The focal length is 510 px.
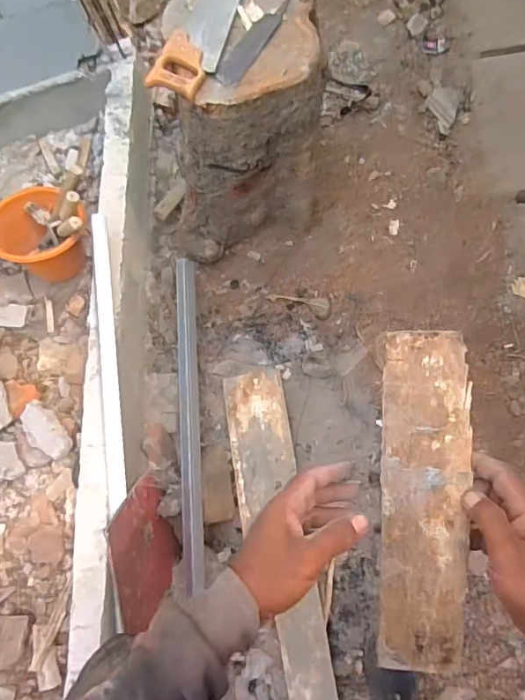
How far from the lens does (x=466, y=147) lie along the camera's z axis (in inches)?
65.48

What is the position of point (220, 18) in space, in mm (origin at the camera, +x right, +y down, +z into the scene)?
(-89, -716, 1102)

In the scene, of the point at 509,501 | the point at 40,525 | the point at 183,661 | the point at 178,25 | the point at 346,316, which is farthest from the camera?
the point at 346,316

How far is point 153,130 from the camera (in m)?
1.706

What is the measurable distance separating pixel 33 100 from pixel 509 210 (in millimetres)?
1556

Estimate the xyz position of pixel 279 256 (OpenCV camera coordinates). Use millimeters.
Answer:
(55, -289, 1559)

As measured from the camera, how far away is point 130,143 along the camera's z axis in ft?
4.892

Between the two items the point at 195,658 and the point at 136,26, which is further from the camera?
the point at 136,26

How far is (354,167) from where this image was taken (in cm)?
162.8

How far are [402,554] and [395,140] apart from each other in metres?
1.521

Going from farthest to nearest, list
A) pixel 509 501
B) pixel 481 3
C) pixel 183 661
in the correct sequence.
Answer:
pixel 481 3, pixel 509 501, pixel 183 661

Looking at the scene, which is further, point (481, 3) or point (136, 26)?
point (136, 26)

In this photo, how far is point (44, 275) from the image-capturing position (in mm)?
1513

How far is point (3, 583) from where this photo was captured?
1.227 metres

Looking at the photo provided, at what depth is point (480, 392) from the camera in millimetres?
1377

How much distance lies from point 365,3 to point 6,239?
1.484m

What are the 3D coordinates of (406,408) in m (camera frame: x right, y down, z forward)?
(0.136, 0.055, 0.468)

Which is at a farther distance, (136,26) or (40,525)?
(136,26)

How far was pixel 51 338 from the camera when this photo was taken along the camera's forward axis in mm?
1482

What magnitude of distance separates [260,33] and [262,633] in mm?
1395

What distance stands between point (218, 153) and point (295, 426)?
714 millimetres

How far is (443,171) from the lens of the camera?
5.264 ft

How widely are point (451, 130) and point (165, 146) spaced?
0.976 m
